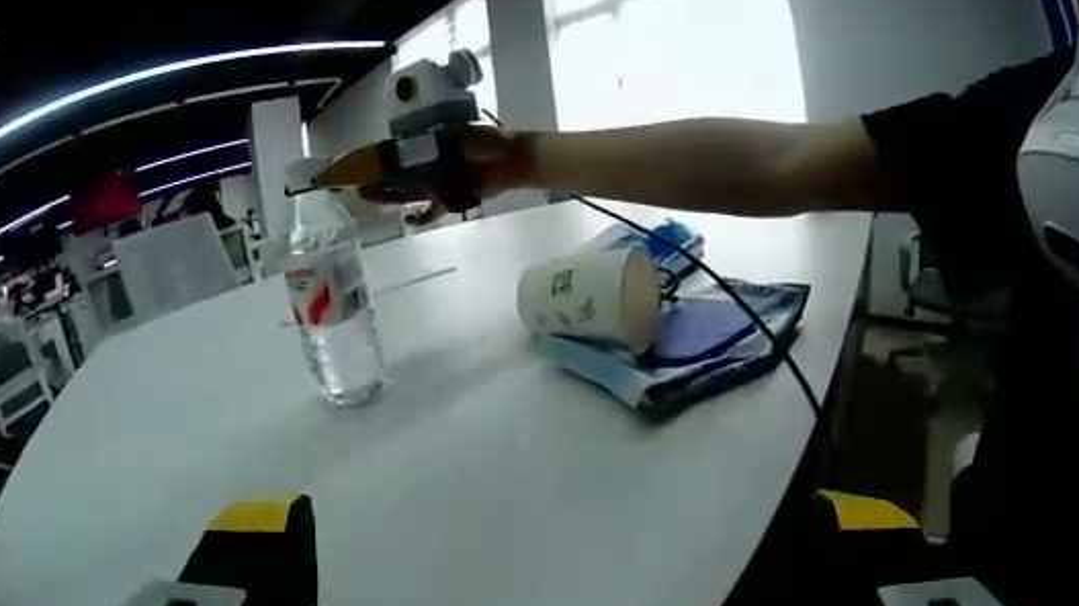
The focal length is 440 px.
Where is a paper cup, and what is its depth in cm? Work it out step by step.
Location: (582, 295)
Opposite edges: (588, 252), (588, 338)
Apparent span = 338 - 252 = 86 px
Physical span ≈ 5.7 cm
Distance = focal length · physical span / apparent span = 440 · 5.7 / 86 = 29.2 cm
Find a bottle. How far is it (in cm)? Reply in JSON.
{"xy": [322, 248], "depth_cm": 25.0}
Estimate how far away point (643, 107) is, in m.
2.661
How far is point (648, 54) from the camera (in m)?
2.497
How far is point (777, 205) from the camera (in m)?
0.336
